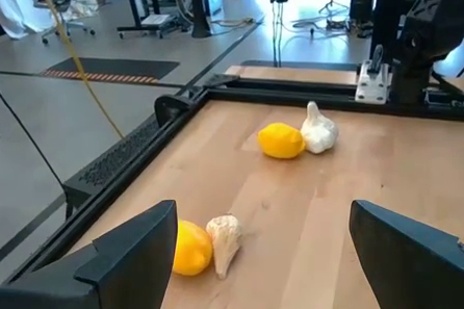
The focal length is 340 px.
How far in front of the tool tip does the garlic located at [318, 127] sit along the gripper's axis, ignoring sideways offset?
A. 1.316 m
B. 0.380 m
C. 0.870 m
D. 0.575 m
B
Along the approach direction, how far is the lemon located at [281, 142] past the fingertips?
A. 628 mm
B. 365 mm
B
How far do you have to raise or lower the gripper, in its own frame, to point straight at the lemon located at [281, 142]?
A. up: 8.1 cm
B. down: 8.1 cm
B
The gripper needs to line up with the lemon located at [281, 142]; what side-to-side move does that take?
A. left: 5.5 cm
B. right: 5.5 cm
B
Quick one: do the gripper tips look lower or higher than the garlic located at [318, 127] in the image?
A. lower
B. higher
A
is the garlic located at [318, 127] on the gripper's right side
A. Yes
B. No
A
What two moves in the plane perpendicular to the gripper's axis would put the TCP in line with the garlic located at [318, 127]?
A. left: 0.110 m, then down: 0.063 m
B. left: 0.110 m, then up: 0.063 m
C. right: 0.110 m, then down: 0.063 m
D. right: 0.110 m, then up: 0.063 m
C
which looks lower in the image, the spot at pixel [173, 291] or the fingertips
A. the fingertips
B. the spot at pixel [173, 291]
B
